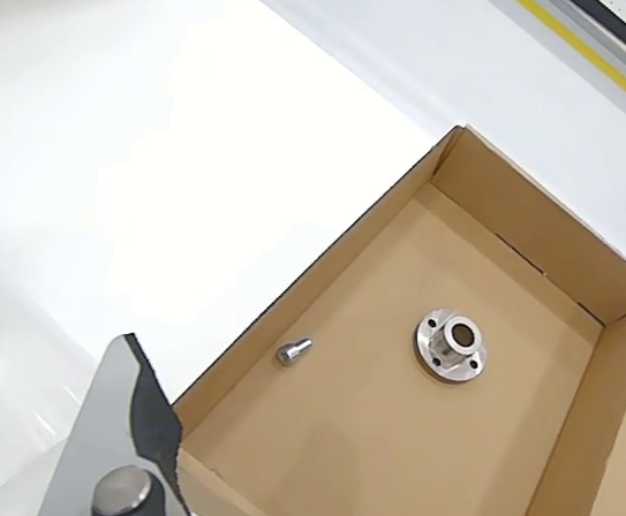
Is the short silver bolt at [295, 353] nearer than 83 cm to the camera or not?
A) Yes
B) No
A
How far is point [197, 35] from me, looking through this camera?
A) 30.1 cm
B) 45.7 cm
B
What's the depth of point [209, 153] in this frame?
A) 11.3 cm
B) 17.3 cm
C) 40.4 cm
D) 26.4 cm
C
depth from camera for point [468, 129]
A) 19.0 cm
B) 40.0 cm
B
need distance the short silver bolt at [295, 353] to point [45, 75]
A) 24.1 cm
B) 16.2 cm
A
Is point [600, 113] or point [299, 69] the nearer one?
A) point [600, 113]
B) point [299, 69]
B
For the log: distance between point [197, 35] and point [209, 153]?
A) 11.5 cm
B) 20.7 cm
A
